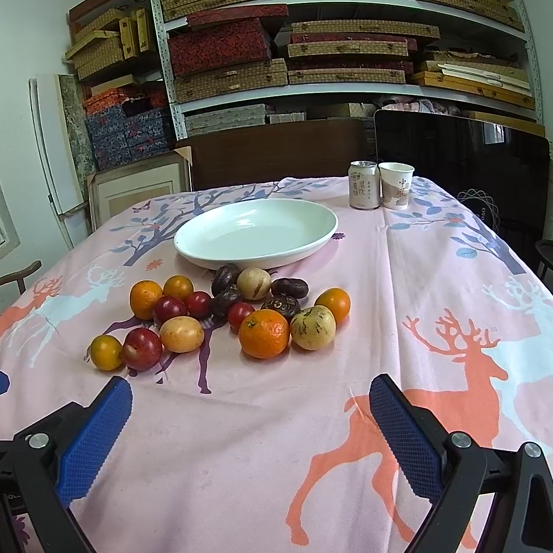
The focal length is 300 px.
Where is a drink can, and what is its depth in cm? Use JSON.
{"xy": [363, 184], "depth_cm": 51.3}
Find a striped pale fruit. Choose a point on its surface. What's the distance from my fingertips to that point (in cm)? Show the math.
Where the fingertips would meet: pixel (254, 376), depth ≈ 12.9 cm
Striped pale fruit: pixel (313, 328), depth ≈ 24.9 cm
Forward = object depth − fingertip depth = 24.9 − 12.9 = 12.0 cm
Right of the fingertips ≈ 5.1 cm
Down from the fingertips ≈ -0.8 cm
Distance = √(forward² + right² + down²) = √(12.0² + 5.1² + (-0.8)²) = 13.1 cm
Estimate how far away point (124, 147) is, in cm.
142.5
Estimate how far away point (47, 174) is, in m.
1.192
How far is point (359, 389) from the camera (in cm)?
22.0
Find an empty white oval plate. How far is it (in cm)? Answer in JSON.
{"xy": [256, 232], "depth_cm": 49.9}
